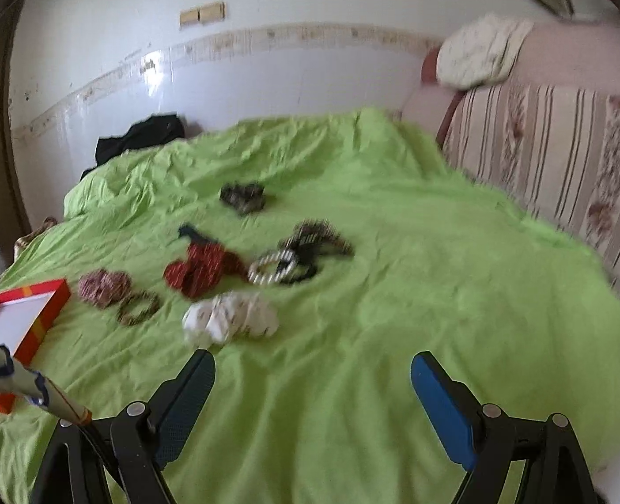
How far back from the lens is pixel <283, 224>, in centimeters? 48.0
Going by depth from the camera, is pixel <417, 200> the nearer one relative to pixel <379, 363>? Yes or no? No
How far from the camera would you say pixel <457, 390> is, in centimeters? 7.3
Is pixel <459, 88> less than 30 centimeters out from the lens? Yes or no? No
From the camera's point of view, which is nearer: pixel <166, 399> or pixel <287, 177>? pixel <166, 399>
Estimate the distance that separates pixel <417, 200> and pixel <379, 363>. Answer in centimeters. 39.8
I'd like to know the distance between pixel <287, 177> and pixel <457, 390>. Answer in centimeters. 60.7
